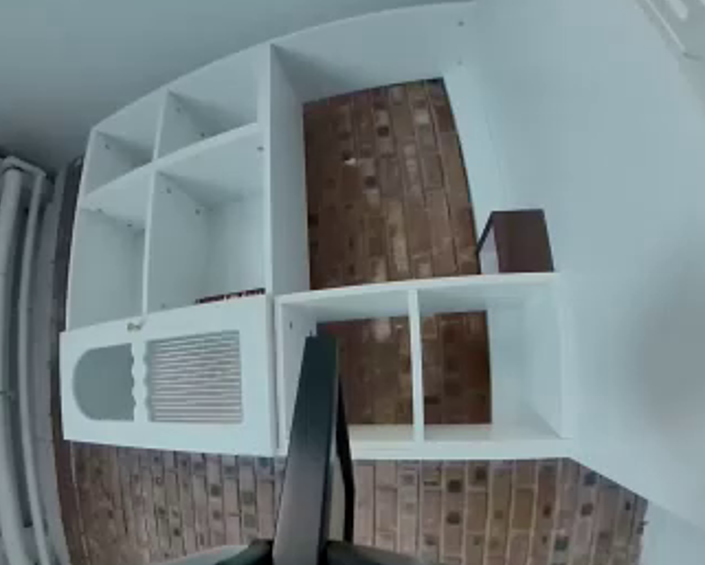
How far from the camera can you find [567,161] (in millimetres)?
487

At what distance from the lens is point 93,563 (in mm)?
776

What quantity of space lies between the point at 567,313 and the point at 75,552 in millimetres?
1901

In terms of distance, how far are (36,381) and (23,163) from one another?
1017 mm

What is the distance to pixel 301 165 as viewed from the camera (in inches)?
37.04

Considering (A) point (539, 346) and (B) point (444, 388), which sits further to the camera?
(B) point (444, 388)

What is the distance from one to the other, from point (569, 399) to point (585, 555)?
59.0 centimetres

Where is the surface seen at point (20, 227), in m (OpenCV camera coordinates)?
(-1.504, -0.372, 1.141)

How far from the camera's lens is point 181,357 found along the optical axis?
1.998ft

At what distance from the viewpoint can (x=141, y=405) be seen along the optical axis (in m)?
0.588

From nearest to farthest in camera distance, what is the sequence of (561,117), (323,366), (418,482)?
(323,366) → (561,117) → (418,482)

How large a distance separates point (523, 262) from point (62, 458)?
173.6 cm

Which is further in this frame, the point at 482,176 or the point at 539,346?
the point at 482,176

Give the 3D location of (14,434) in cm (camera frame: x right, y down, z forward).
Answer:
(-143.1, 54.8, 86.3)

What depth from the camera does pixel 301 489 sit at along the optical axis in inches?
3.59

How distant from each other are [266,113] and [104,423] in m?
0.817

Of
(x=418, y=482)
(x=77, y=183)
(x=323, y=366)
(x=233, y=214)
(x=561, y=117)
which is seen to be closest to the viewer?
(x=323, y=366)

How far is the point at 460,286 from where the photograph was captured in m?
0.568

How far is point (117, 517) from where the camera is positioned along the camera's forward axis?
0.825 meters

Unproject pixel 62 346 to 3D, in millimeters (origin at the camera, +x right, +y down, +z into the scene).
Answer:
(-776, 127, 683)

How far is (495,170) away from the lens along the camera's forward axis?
84.5 cm

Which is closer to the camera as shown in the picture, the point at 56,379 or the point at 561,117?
the point at 561,117

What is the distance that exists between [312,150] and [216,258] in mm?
451
